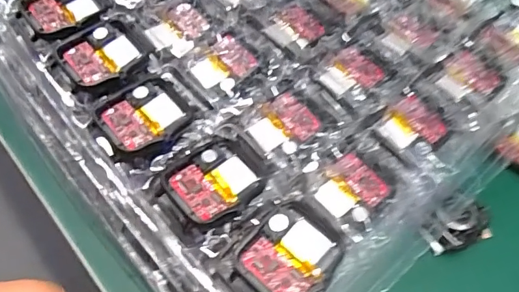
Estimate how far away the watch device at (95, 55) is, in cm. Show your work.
Edges: (67, 73), (130, 37)
Actual size ≈ 4.0 cm
Size in the image = √((130 − 67)² + (73 − 37)²) = 73 px
Focal length ≈ 450 px
Depth = focal length × actual size ÷ size in the image = 450 × 4.0 ÷ 73 = 24.7 cm
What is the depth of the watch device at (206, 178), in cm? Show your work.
Edges: (178, 209), (252, 151)
Actual size ≈ 4.5 cm
Size in the image = √((252 − 178)² + (209 − 151)²) = 94 px
Depth = focal length × actual size ÷ size in the image = 450 × 4.5 ÷ 94 = 21.5 cm
